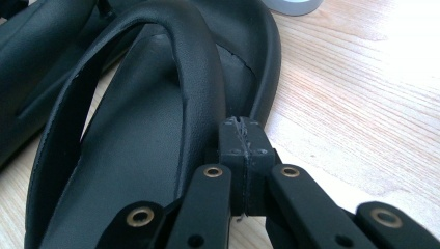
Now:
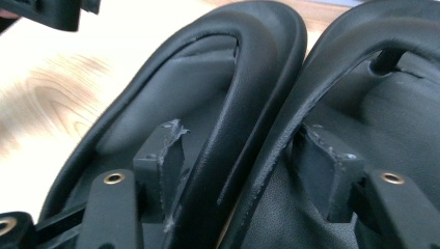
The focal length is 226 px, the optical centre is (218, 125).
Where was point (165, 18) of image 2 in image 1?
out of view
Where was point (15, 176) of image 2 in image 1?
out of view
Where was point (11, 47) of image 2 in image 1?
out of view
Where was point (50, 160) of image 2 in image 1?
out of view
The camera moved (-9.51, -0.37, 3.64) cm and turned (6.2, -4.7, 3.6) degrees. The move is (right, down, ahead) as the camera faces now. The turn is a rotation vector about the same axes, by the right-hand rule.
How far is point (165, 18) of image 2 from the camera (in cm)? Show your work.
Same point in image 1: out of view, so can't triangulate
Estimated depth ≈ 24.1 cm
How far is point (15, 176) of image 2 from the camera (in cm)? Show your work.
Same point in image 1: out of view, so can't triangulate
Estimated depth ≈ 18.7 cm
